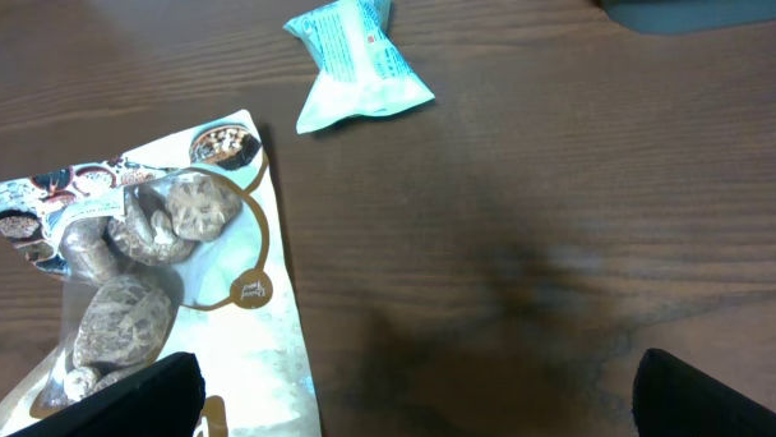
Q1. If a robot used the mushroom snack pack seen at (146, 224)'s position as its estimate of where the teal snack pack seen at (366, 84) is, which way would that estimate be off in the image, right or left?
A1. Left.

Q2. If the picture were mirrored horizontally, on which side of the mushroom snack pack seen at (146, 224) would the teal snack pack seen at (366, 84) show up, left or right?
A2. Left.

